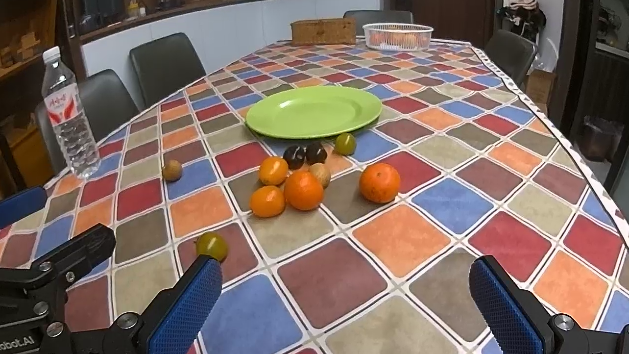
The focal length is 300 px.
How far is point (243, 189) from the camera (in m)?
0.330
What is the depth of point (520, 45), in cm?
71.0
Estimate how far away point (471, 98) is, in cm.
56.4
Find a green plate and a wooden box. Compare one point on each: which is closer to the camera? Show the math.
Green plate: at (315, 111), depth: about 50.4 cm
Wooden box: at (307, 31), depth: about 110.8 cm
Depths: 50.4 < 110.8
Closer to the camera: green plate
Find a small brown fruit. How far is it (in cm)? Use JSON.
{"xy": [171, 172], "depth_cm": 33.8}
